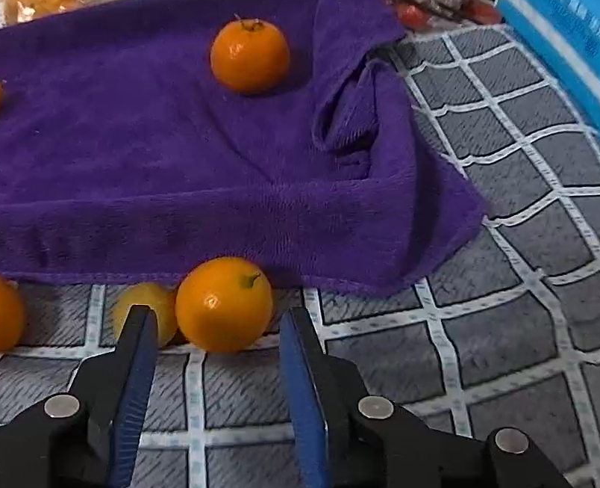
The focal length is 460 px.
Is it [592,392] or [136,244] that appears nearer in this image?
[592,392]

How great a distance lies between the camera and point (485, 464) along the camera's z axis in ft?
0.236

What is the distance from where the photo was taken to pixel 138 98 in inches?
9.76

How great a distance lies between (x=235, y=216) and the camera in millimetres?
156

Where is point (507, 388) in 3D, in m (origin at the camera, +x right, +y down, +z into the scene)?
(0.070, 0.048, 0.138)

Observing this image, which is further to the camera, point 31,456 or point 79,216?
point 79,216

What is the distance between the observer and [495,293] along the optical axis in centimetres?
16.2

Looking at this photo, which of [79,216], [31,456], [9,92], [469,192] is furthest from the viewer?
[9,92]

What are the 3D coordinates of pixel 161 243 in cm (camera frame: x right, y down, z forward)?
(-5.0, 0.0, 16.2)

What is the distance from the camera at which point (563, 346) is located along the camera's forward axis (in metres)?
0.138

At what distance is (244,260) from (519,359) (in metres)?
0.100

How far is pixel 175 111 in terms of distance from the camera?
0.237m

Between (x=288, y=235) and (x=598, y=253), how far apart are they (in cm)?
13.0

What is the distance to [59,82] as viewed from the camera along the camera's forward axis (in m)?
0.268

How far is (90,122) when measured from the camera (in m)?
0.237

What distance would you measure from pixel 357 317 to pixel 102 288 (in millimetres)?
100

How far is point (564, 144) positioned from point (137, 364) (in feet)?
0.700
